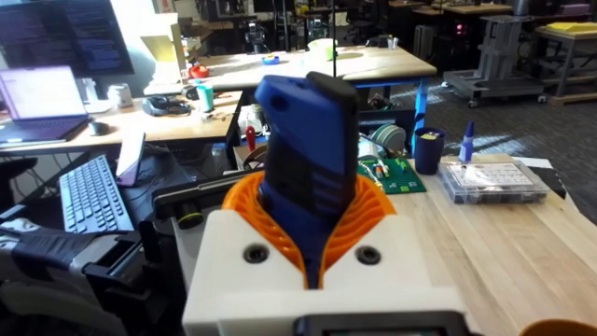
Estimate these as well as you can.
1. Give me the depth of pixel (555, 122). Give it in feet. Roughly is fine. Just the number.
10
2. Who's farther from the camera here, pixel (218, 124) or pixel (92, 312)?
pixel (218, 124)
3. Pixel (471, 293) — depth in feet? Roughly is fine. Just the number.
2
